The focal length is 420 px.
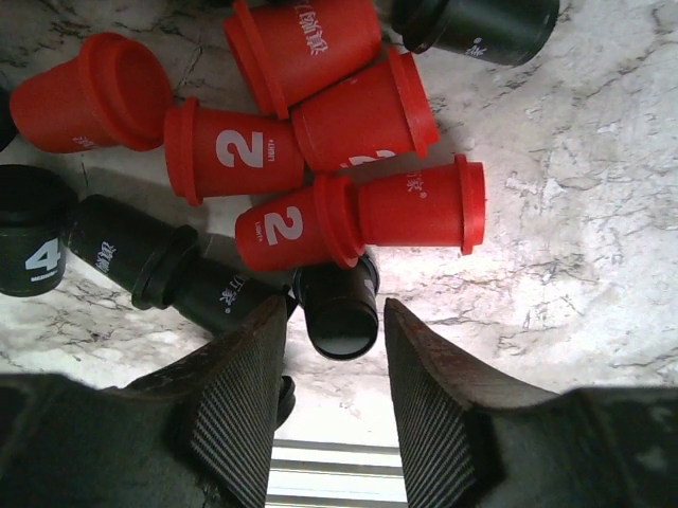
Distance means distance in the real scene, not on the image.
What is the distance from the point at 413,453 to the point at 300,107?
10.6cm

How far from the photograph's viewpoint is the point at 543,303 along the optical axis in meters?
0.191

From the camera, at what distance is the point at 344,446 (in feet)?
0.738

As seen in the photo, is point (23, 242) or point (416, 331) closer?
point (416, 331)

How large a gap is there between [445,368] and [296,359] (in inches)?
4.98

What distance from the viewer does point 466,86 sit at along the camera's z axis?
15.2 cm

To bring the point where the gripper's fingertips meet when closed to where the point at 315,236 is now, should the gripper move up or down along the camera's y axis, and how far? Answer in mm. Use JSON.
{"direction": "up", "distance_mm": 24}

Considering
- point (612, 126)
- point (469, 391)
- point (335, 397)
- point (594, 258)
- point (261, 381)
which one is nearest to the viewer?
point (469, 391)

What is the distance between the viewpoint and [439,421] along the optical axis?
7.2cm

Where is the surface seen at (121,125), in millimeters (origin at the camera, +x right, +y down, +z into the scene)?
(-66, -40, 126)

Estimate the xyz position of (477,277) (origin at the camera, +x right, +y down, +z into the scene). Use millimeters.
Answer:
(62, 10, 184)

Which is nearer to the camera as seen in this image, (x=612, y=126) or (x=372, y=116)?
(x=372, y=116)

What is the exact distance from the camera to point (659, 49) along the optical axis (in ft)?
0.486

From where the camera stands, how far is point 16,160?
0.160 m

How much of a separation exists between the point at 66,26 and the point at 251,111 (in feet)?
0.223

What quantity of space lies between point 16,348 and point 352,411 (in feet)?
0.544

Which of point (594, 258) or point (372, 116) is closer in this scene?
point (372, 116)

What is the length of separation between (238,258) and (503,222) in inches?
4.46

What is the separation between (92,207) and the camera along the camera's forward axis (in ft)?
0.483

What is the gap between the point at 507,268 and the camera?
183 mm

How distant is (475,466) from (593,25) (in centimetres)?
15.7

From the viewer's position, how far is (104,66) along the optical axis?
11.9cm

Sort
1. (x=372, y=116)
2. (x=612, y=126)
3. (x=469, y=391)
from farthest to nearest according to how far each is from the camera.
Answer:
(x=612, y=126) → (x=372, y=116) → (x=469, y=391)

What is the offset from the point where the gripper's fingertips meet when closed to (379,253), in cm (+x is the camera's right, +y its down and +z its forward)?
(2.4, -1.9, 2.9)

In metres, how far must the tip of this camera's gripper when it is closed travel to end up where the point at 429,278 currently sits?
0.058

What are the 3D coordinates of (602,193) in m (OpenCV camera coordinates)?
(0.109, -0.026, 0.170)

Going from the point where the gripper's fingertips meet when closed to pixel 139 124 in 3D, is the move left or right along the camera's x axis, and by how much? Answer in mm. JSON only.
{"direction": "left", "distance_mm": 56}
